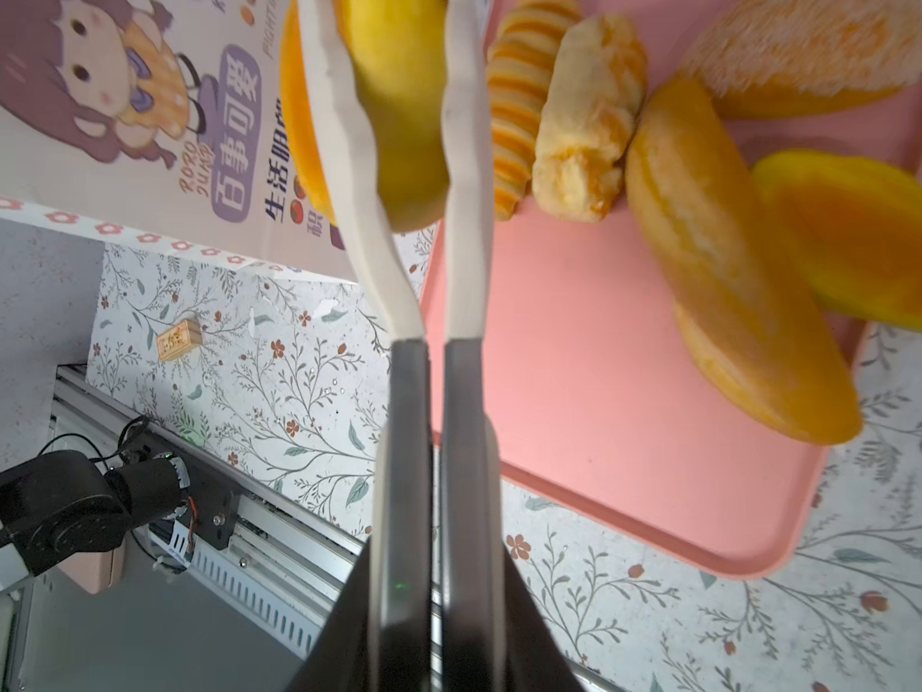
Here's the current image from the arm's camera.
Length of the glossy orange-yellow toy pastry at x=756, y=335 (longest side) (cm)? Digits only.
18.8
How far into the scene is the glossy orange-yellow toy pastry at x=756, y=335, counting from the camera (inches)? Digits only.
7.3
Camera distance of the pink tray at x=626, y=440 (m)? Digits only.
0.263
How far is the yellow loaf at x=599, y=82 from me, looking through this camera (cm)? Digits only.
22.3
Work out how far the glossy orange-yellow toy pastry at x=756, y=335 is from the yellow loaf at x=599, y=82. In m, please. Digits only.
0.154
